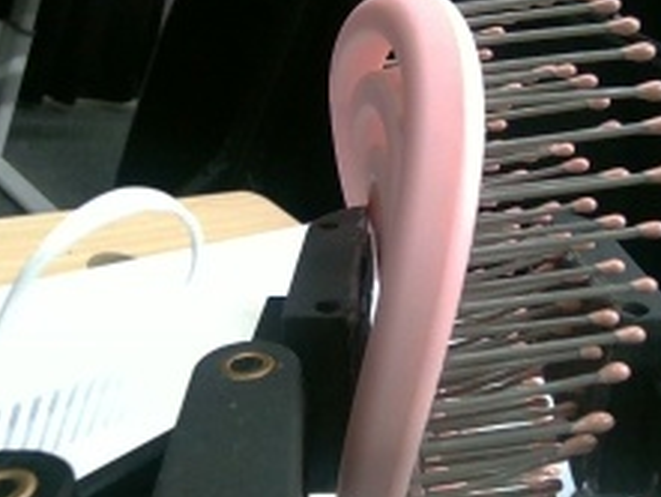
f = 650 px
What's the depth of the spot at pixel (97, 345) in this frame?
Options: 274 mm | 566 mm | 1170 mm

274 mm

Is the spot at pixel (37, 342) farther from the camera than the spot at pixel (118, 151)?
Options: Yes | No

No

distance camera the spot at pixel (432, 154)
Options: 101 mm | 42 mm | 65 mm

65 mm

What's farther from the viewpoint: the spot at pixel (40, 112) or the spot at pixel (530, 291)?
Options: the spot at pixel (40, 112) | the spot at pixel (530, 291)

the spot at pixel (40, 112)

